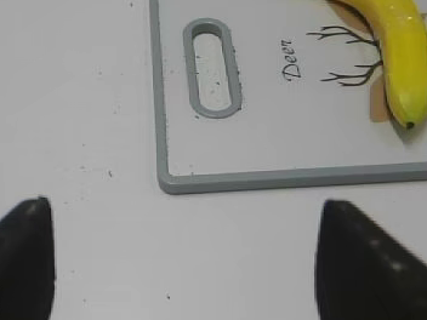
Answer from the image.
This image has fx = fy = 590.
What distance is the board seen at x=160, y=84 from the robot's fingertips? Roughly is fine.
Roughly 0.37 m.

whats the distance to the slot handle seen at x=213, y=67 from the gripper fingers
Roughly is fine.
Roughly 0.38 m.

